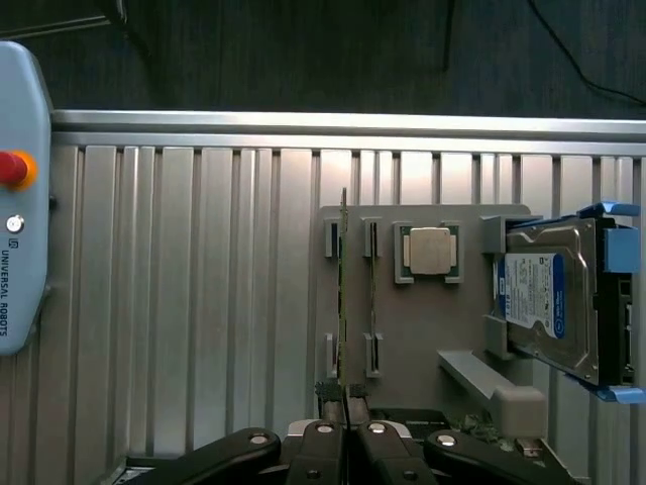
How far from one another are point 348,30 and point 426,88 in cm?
31.1

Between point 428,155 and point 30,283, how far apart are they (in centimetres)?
39.8

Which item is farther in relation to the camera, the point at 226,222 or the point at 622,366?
the point at 226,222

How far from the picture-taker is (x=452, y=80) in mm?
1264

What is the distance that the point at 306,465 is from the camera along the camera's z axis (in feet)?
0.284

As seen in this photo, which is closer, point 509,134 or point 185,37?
point 509,134

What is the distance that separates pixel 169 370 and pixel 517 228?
35.0 cm

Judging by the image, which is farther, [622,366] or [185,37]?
[185,37]

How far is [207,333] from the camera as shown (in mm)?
393

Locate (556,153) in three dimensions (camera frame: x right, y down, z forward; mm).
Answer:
(234, -94, 392)

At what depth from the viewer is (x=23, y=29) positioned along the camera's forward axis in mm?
1190

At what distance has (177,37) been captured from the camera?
4.159 feet

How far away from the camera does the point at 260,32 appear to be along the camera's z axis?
1.266 meters

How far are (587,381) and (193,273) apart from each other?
13.20 inches

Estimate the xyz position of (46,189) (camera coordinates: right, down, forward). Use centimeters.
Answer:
(-26.0, -5.4, 37.1)

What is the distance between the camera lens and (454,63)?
4.156 ft

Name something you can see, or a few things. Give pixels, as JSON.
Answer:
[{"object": "ram", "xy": [343, 302]}]

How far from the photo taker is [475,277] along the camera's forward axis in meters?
0.383
